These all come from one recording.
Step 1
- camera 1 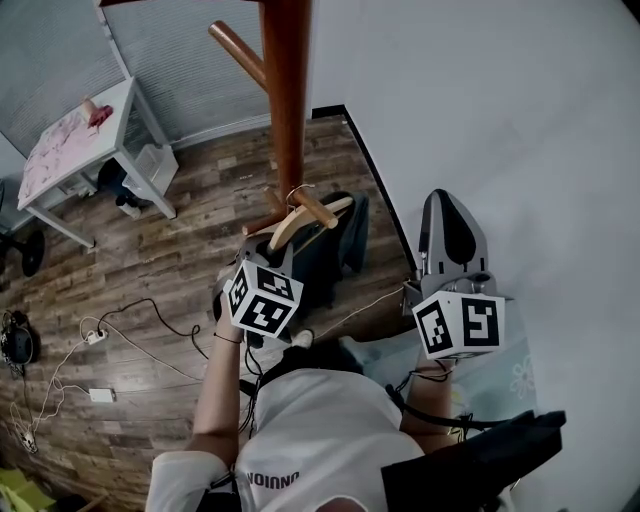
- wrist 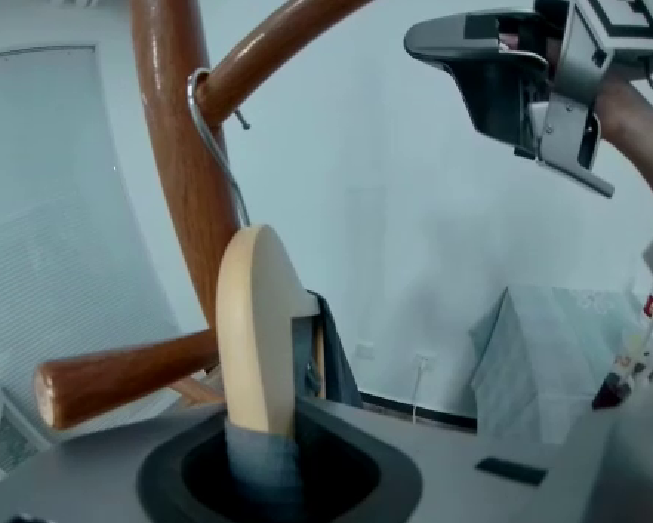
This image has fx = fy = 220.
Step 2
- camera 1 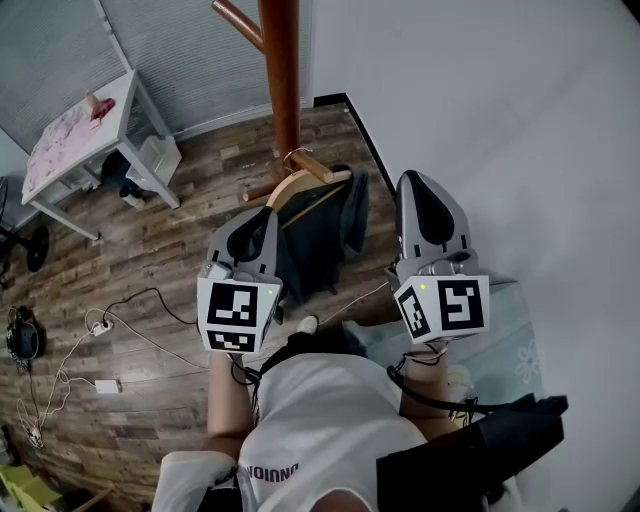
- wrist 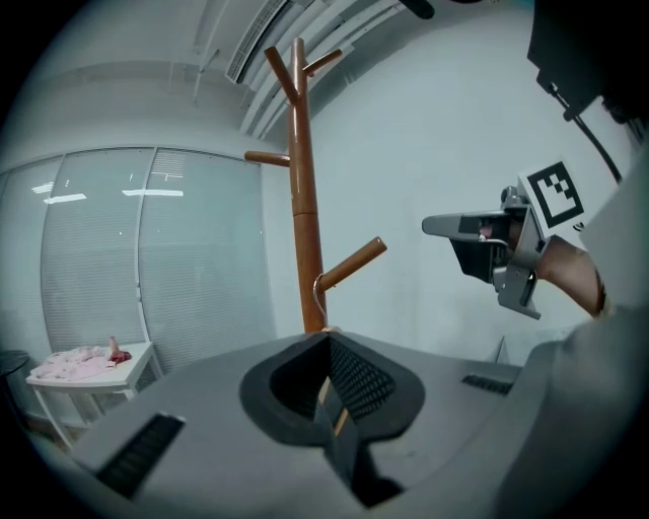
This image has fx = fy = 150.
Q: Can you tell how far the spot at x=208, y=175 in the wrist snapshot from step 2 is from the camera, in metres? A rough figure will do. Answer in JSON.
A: {"answer_m": 1.01}
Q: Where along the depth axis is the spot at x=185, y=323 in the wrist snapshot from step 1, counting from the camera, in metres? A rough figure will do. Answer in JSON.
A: {"answer_m": 1.10}
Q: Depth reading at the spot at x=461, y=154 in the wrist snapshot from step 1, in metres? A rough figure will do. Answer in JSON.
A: {"answer_m": 0.59}
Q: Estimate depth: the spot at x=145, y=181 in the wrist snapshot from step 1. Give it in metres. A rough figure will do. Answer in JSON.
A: {"answer_m": 0.92}
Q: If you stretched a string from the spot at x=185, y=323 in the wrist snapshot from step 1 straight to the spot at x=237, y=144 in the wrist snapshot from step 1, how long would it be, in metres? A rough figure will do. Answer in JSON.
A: {"answer_m": 1.02}
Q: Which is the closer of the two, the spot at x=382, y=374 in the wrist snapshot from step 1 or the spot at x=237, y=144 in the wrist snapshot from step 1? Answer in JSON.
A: {"answer": "spot at x=237, y=144 in the wrist snapshot from step 1"}
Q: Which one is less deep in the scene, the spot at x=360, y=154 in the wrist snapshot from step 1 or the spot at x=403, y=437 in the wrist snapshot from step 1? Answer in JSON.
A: {"answer": "spot at x=403, y=437 in the wrist snapshot from step 1"}
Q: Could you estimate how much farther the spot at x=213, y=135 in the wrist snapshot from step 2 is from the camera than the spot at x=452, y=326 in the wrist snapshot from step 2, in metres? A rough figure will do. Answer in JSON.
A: {"answer_m": 0.45}
